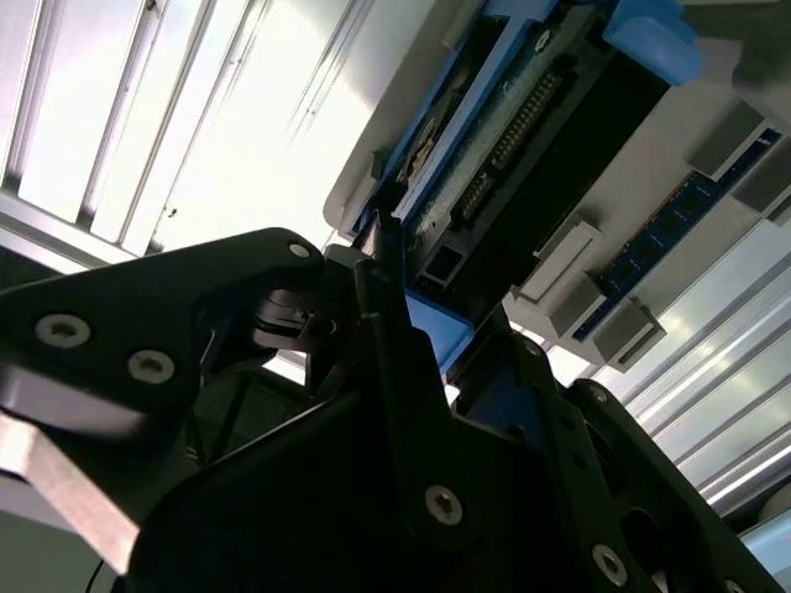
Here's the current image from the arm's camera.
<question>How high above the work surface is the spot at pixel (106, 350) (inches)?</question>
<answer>8.2 in</answer>
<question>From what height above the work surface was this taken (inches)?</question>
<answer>10.2 in</answer>
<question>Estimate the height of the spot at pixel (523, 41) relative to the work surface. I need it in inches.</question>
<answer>4.5 in</answer>
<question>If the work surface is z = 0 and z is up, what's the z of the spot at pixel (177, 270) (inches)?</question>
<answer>7.3 in</answer>
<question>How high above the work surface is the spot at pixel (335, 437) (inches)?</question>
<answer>8.1 in</answer>
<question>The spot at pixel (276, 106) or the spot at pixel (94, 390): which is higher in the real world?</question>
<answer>the spot at pixel (94, 390)</answer>
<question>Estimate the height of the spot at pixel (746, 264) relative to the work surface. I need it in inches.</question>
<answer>0.0 in</answer>
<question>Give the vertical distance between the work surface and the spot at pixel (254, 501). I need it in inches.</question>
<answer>8.7 in</answer>
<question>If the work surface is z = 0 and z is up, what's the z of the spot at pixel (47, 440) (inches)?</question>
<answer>8.6 in</answer>
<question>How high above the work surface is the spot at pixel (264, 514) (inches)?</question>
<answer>8.7 in</answer>
